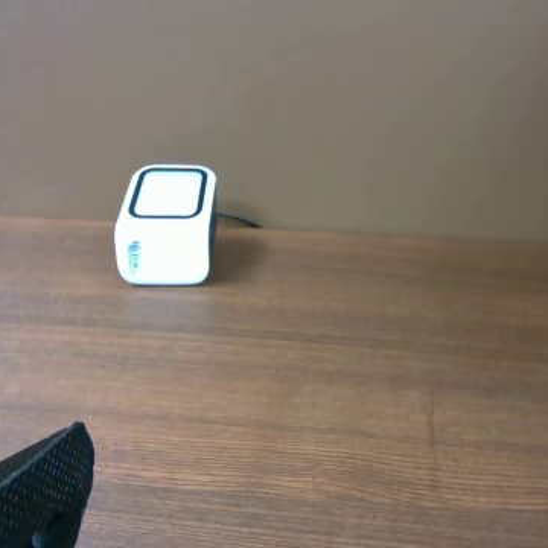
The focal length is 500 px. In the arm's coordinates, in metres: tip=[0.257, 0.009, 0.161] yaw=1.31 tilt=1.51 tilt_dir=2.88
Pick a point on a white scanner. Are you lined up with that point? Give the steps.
White scanner: at (165, 221)
Spot straight below the gripper: below the picture
Offset right in the picture ~ -0.160 m
Offset up in the picture ~ 0.378 m
Picture right, in the arm's axes = (cos(yaw), sin(yaw)) = (cos(1.31), sin(1.31)) = (0.258, 0.966)
Picture up, in the arm's axes = (-sin(yaw), cos(yaw)) = (-0.966, 0.258)
Move = offset right * picture right + offset up * picture up = -0.160 * (0.258, 0.966) + 0.378 * (-0.966, 0.258) = (-0.406, -0.057) m
Goal = tip + move = (0.257, 0.009) + (-0.406, -0.057) = (-0.149, -0.048) m
Distance to move = sqrt((-0.406)**2 + (-0.057)**2) = 0.410 m
Lined up (within 0.02 m)? 0.410 >= 0.02, so no
